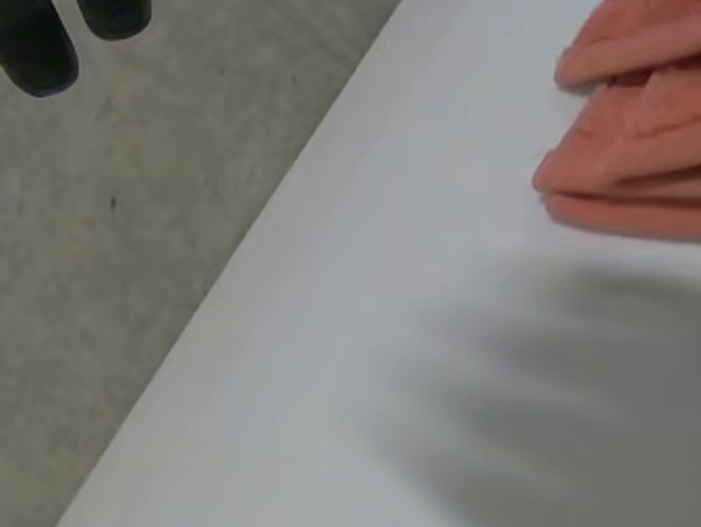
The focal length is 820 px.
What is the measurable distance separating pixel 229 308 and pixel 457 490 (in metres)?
0.346

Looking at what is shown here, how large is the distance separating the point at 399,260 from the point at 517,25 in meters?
0.159

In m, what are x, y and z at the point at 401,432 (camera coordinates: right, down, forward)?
(0.019, 0.062, 0.298)

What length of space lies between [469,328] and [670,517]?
124 mm

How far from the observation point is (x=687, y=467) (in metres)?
0.193

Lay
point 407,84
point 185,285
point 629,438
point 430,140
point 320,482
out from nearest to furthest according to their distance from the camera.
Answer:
point 629,438 → point 320,482 → point 430,140 → point 407,84 → point 185,285

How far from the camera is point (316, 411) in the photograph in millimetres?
363

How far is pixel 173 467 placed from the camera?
478 mm

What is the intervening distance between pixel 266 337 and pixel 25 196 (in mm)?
247

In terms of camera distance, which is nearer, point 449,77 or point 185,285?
point 449,77

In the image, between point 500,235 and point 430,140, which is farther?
point 430,140

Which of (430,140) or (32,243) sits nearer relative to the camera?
(430,140)

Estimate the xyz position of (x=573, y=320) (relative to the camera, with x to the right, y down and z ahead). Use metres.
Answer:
(0.071, 0.018, 0.259)

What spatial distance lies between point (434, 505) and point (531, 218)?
0.391 feet

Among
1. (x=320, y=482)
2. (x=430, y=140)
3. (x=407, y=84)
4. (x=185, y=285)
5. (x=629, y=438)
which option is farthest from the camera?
(x=185, y=285)

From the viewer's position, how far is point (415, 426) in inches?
11.51

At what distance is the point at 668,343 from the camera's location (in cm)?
22.2

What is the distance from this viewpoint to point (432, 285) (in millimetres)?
347

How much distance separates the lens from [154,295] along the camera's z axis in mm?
643

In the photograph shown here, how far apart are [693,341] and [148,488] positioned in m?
0.368

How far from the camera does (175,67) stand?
62.9 cm

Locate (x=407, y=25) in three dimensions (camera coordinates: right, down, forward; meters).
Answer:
(0.044, -0.182, 0.625)

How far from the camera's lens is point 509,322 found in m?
0.286
